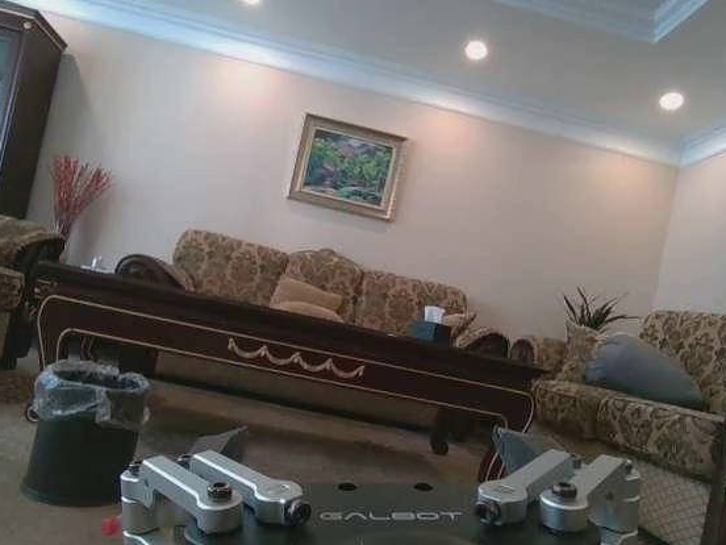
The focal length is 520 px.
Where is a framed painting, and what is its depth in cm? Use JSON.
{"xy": [349, 165], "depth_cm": 392.0}
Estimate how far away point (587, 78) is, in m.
3.565
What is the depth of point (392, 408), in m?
2.913
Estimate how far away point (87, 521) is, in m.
1.052
